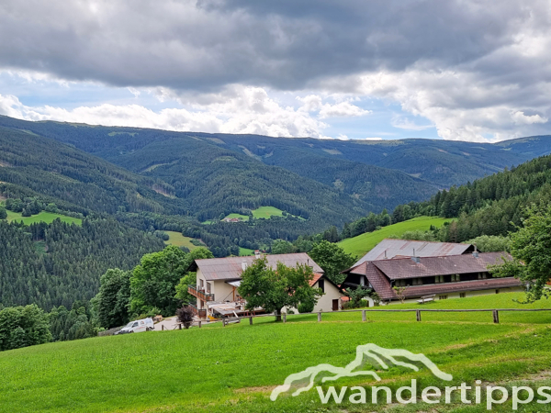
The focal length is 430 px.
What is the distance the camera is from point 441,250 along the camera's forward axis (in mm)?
71659

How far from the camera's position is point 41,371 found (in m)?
19.7

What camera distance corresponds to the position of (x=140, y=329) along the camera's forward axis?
52.5 m

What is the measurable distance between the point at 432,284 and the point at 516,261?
99.3 feet

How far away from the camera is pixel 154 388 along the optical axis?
1583cm

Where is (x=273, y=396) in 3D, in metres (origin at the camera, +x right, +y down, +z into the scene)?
(-0.09, 6.07, 13.63)

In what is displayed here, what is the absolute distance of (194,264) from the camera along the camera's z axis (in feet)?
215

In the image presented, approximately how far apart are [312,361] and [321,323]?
465 inches

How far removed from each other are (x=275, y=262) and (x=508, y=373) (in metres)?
47.1

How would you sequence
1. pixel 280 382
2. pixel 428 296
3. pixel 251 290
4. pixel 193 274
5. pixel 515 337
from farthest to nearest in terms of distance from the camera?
1. pixel 193 274
2. pixel 428 296
3. pixel 251 290
4. pixel 515 337
5. pixel 280 382

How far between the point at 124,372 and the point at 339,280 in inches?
2057

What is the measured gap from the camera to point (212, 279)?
5756 cm

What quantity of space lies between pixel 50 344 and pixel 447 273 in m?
48.2

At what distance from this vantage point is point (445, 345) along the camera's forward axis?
19785 millimetres

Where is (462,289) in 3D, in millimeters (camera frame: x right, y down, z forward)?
(24571, 11030, 58199)

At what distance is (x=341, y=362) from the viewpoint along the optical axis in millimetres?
17762

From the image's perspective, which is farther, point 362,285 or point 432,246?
point 432,246

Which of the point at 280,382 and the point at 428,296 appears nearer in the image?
the point at 280,382

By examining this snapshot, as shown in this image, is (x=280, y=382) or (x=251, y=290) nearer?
(x=280, y=382)

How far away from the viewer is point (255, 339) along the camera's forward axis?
80.8 feet

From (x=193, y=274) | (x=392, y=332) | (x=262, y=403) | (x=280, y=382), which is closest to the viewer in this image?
(x=262, y=403)

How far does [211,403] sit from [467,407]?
7323mm

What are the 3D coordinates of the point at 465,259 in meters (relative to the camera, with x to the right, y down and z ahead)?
(26.64, 7.51, 62.22)
